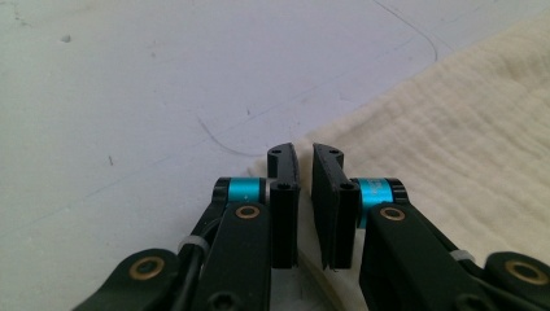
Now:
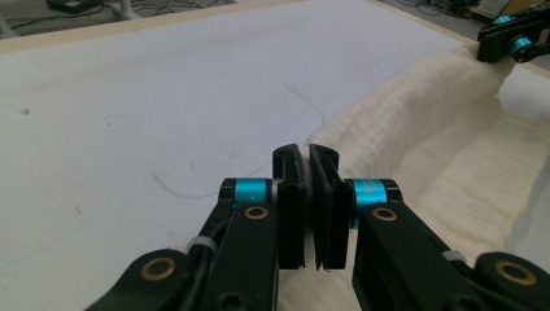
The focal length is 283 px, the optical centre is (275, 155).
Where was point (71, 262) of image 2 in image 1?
[99, 227]
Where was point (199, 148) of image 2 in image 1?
[260, 88]
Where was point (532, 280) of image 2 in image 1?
on the gripper
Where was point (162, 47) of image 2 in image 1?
out of view
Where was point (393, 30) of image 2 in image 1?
out of view
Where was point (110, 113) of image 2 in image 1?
[156, 41]
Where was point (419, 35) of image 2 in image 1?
out of view
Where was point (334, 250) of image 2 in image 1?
on the gripper
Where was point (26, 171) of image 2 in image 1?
[61, 109]
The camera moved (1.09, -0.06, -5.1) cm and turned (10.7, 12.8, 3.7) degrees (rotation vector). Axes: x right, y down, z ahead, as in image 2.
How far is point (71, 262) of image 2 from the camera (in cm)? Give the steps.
Match in image 1: (99, 227)
Lens distortion: small
Corrected for the turn = (99, 227) rotated by (-10.7, -12.8, -3.7) degrees = (-17, 326)
Shift in x = -17 - 71 = -88 px
Pixels from centre = -17 - 275 = -292 px
Depth = (focal length * move right - pixels from centre * move ahead) / shift = (283 * 1.09 - (-292) * (-5.1)) / (-88) = (308.47 - 1489.2) / (-88) = -1180.73 / (-88) = 13.4 cm
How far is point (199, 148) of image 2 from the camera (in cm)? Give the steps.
Match in image 1: (260, 88)
Lens distortion: small
Corrected for the turn = (260, 88) rotated by (-10.7, -12.8, -3.7) degrees = (193, 144)
Shift in x = 193 - 199 = -6 px, too small to triangulate
Depth ~ 19.7 cm
